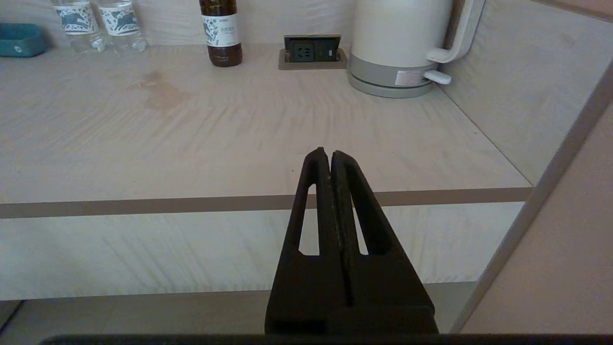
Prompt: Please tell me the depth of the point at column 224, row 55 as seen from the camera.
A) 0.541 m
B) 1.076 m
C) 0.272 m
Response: A

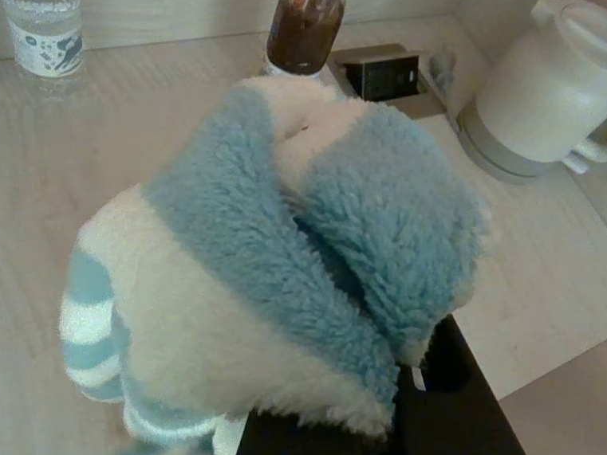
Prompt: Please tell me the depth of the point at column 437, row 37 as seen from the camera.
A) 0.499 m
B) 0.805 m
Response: B

